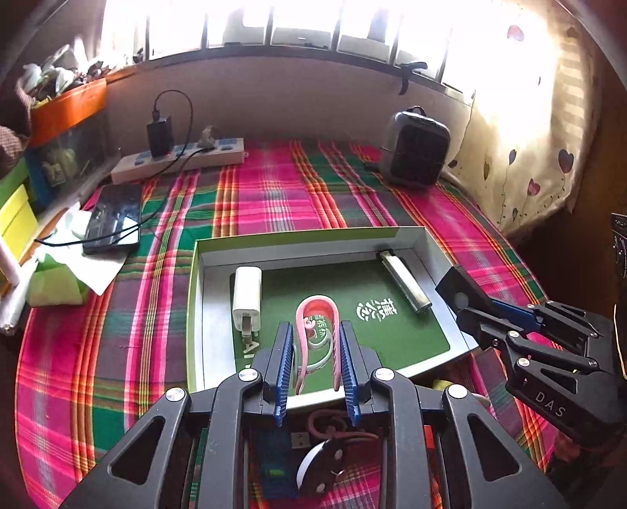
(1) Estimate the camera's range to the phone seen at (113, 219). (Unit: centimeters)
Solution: About 22.0 centimeters
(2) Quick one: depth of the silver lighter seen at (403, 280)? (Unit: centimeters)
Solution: About 22.7 centimeters
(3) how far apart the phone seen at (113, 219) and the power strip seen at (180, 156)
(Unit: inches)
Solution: About 6.7 inches
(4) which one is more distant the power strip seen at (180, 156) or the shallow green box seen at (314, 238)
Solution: The power strip
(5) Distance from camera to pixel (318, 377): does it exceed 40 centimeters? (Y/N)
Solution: N
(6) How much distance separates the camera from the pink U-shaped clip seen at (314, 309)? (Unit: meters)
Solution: About 0.122 meters
